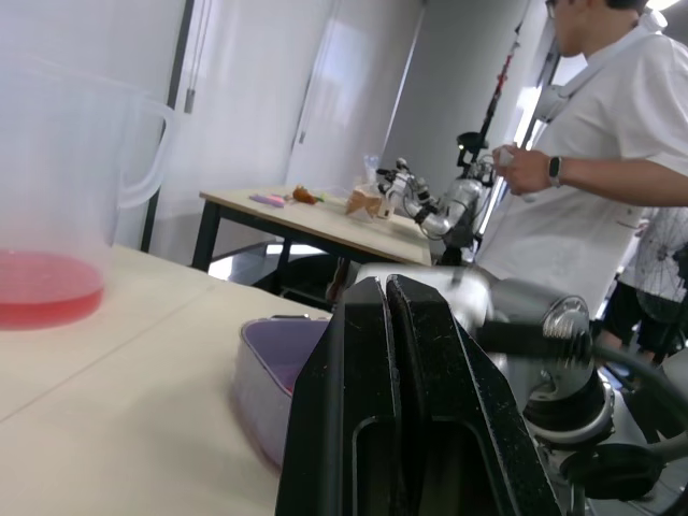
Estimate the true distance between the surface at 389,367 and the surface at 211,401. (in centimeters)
37.3 cm

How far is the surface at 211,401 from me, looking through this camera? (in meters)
0.392 m

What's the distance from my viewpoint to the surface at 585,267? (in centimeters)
92.9 cm

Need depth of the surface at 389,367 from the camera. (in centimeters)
6.3 cm

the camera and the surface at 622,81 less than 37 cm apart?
no

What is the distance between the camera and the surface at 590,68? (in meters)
0.941 m

